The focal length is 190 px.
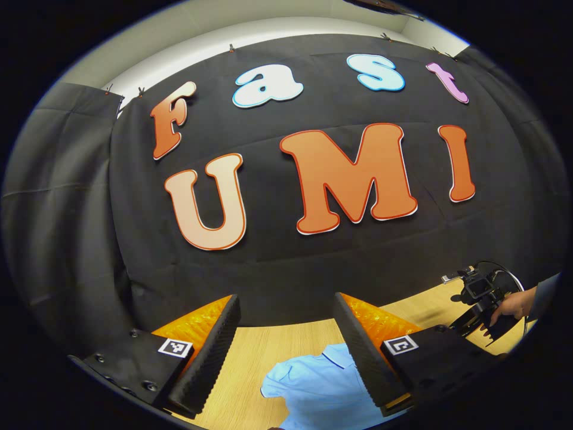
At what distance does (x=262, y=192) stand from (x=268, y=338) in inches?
21.14

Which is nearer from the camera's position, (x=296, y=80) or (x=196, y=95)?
(x=296, y=80)

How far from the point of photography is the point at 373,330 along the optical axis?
84 millimetres

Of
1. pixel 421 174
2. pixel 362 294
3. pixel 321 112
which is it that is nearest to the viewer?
pixel 421 174

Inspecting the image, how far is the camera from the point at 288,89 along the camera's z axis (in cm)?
51.1

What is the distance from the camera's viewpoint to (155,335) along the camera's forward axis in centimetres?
6.4

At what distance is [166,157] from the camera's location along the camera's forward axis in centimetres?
59.8

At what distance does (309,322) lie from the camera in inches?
22.35

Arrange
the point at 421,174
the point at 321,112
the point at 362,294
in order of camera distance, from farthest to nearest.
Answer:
1. the point at 362,294
2. the point at 321,112
3. the point at 421,174

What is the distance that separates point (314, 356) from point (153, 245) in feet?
2.304

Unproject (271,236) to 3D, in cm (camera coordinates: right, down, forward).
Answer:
(-4.1, 6.7, 52.5)

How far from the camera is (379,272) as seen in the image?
20.60 inches

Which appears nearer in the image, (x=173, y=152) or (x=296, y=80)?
(x=296, y=80)

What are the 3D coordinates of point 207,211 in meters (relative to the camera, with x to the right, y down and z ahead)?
(-0.245, -0.012, 0.557)

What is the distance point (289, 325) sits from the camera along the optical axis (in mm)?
573

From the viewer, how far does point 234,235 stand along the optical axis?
0.540 meters

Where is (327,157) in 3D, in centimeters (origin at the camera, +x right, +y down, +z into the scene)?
(10.9, -17.3, 48.1)

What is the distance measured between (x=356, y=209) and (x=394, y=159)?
20.3 cm

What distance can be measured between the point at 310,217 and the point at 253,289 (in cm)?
31.6

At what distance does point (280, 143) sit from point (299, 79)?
0.311 metres

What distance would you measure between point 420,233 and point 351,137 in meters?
0.389

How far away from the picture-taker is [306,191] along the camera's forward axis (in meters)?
0.497

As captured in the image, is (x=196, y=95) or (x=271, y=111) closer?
(x=271, y=111)
